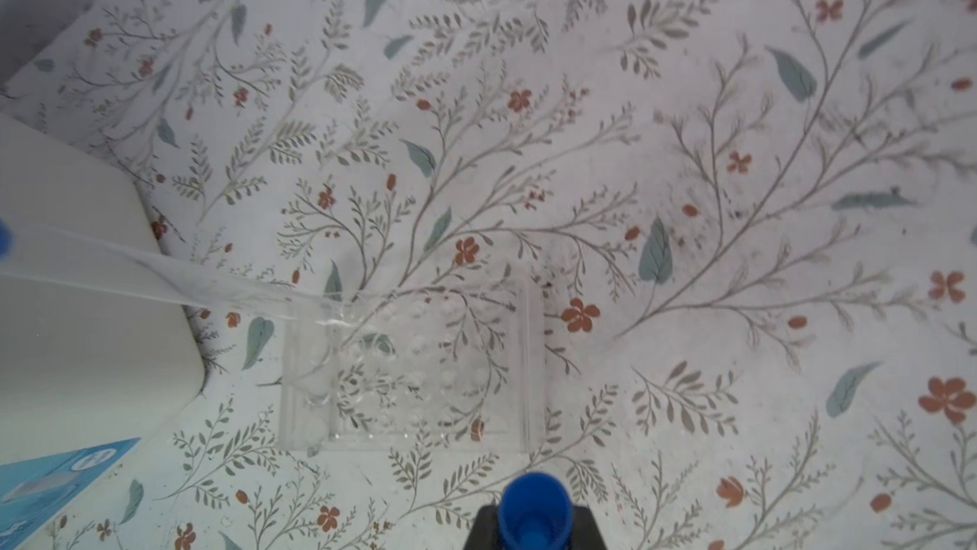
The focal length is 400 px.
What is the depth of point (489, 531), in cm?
8.2
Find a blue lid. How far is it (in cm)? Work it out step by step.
Position in the image: (534, 513)
Opposite edges: (499, 521), (571, 521)
Size in pixels = 571 - 499 = 72 px
True size ≈ 1.5 cm
Distance = focal length × true size / size in pixels = 400 × 1.5 / 72 = 8.3 cm
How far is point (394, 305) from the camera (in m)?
0.236
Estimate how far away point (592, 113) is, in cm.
22.6
